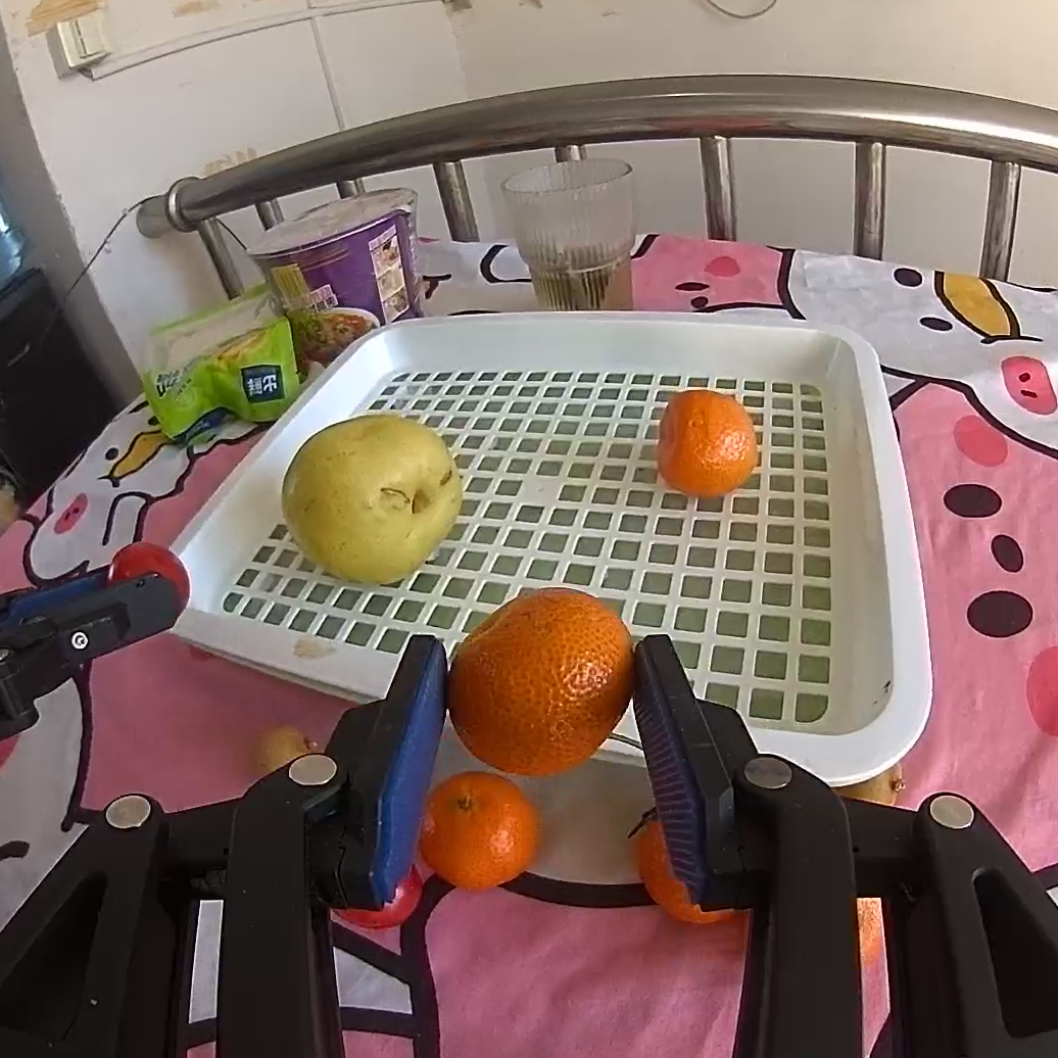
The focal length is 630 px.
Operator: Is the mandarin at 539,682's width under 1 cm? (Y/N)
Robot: N
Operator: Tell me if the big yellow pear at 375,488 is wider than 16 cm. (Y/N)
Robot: N
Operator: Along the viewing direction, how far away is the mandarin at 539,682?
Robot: 10.8 cm
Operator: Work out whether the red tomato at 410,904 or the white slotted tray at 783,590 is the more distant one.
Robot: the white slotted tray
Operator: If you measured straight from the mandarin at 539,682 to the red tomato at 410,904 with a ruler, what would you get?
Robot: 11.6 cm
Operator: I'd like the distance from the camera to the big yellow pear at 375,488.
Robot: 22.2 cm
